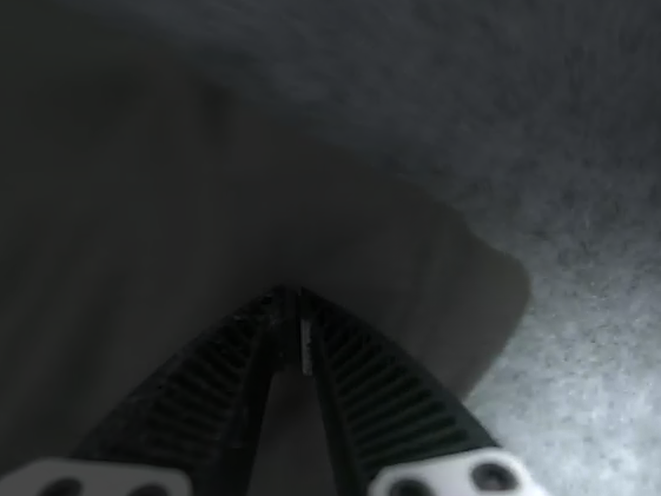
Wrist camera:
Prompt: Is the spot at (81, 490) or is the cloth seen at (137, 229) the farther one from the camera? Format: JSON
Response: {"result": "cloth seen at (137, 229)"}

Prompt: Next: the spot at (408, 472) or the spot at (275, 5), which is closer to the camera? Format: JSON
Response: {"result": "spot at (408, 472)"}

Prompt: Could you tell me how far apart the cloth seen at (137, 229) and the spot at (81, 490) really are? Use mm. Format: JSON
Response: {"result_mm": 76}

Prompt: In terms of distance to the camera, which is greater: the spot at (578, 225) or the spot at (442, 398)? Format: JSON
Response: {"result": "spot at (578, 225)"}

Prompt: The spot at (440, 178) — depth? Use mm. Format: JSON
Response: {"result_mm": 136}

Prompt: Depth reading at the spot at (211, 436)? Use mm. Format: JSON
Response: {"result_mm": 87}

